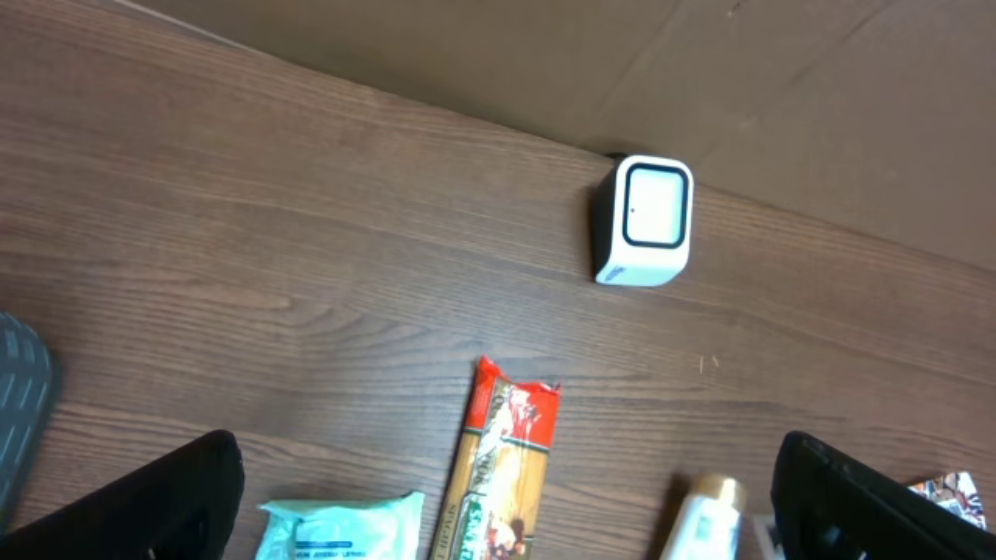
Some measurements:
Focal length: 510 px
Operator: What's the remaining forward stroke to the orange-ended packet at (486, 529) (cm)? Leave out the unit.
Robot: 22.1
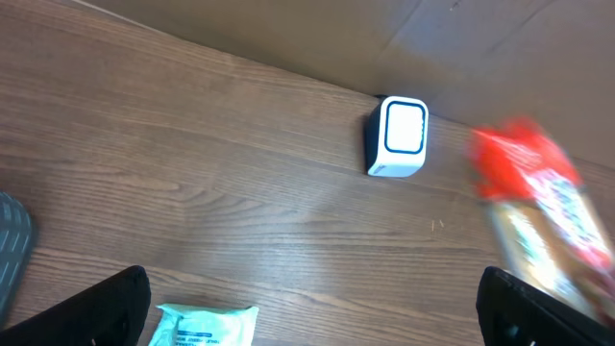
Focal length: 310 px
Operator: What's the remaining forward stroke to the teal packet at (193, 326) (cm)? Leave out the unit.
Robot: 20.4
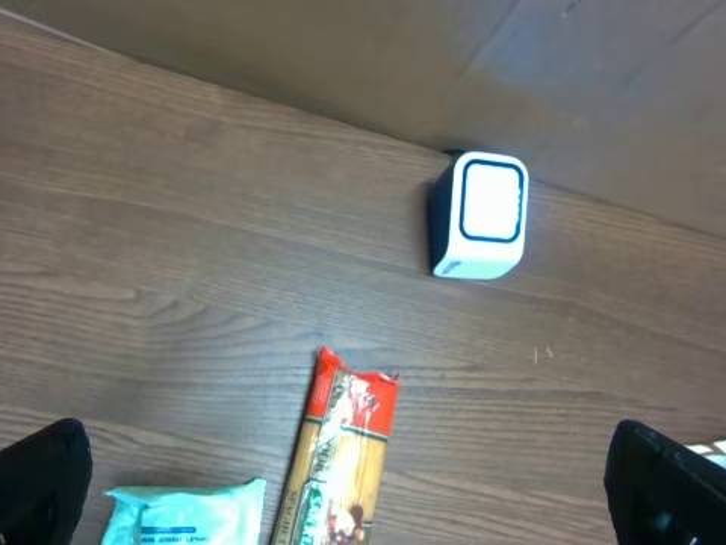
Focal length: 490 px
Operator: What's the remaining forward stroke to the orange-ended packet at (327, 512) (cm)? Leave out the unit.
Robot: 22.2
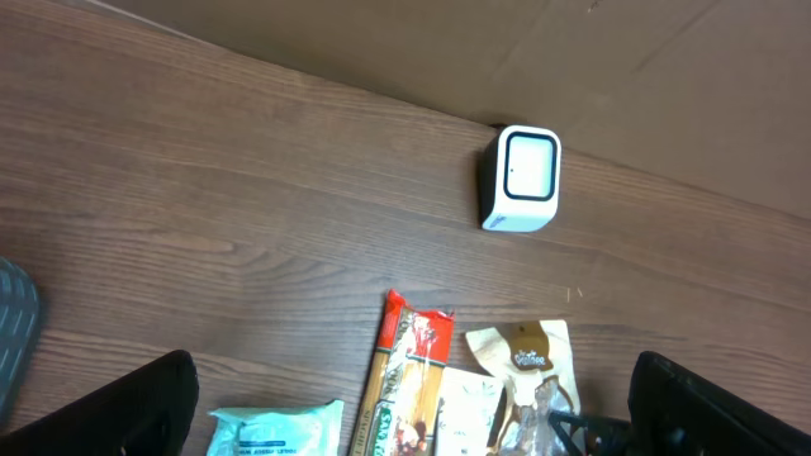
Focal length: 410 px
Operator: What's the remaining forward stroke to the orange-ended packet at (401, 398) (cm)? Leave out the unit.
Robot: 24.6
